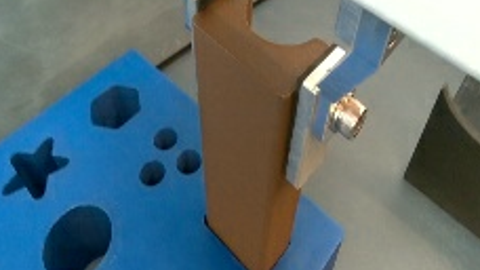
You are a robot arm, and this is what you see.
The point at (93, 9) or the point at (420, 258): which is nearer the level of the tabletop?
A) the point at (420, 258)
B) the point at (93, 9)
A) the point at (420, 258)
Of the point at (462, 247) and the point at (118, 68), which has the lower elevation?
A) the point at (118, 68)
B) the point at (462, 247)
B) the point at (462, 247)
